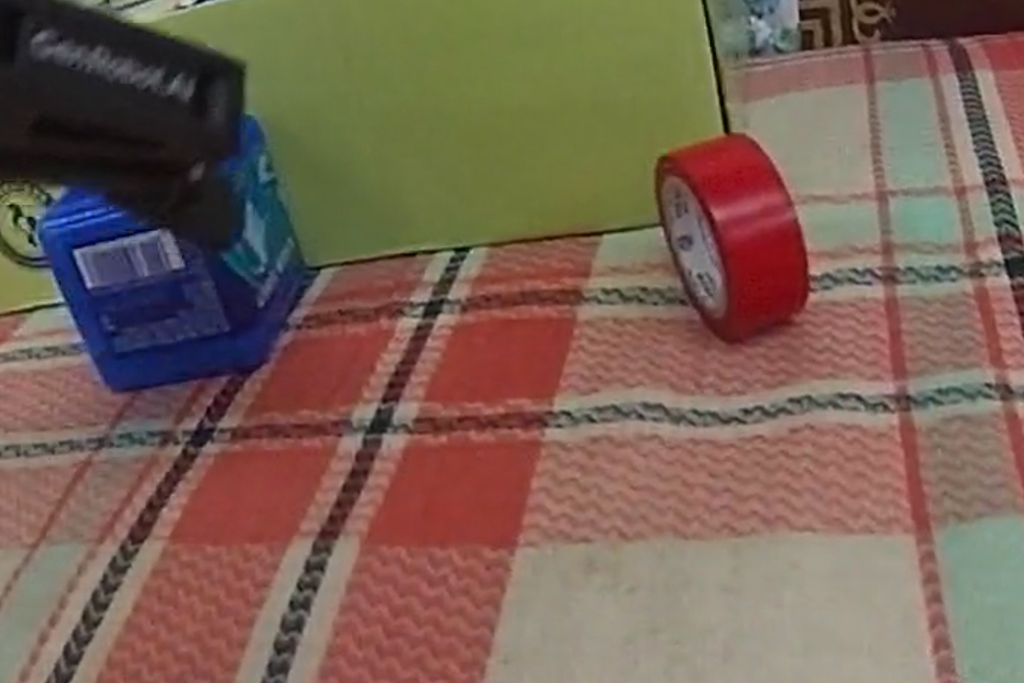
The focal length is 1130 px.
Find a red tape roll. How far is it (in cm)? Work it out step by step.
Pixel: (731, 222)
Edge pixels: (702, 141), (765, 330)
Size in pixels = sqrt((765 - 702)^2 + (330 - 141)^2) = 199 px
Actual size: about 4.6 cm
Depth = focal length * actual size / size in pixels = 1130 * 4.6 / 199 = 26.1 cm
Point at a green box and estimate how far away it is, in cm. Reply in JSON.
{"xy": [487, 93], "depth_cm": 29.4}
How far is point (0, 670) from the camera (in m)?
0.213
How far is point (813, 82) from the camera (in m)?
0.382
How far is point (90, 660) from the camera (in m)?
0.211
